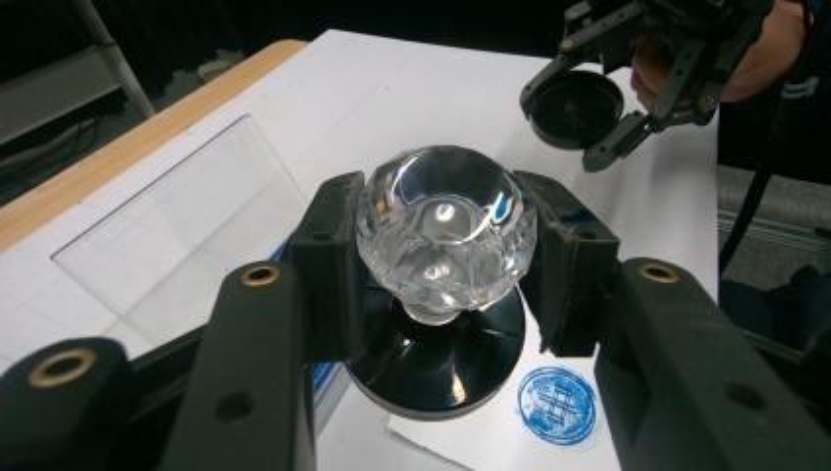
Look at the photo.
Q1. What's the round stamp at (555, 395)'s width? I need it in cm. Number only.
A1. 3.9

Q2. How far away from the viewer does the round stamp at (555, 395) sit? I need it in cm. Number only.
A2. 23.0

